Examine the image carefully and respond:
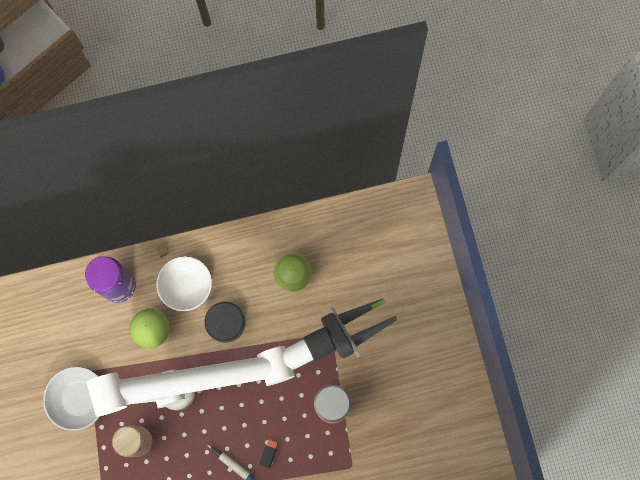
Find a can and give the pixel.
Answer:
[332,404]

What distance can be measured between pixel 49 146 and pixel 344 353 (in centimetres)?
74.6

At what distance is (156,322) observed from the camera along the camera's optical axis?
6.581ft

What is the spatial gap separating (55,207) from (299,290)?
720mm

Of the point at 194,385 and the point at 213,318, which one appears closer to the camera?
the point at 194,385

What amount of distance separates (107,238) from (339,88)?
1.01 meters

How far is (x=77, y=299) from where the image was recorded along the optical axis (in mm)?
2093

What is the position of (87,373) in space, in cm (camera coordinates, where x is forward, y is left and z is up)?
(203.2, 48.9, -28.1)

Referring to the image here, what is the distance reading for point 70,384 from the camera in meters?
2.05

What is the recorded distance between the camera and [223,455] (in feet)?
6.57

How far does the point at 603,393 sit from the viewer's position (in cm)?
295.0

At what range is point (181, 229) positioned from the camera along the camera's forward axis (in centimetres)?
288.2

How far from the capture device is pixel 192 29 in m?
3.23

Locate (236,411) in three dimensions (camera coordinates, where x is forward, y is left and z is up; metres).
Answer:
(2.036, 0.176, -0.361)

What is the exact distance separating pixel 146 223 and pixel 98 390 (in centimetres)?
110.1

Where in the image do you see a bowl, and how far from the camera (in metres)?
(70, 399), 2.043 metres

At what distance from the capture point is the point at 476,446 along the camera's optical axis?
201.2cm

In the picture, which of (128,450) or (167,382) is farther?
(128,450)

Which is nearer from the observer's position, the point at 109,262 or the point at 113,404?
the point at 113,404
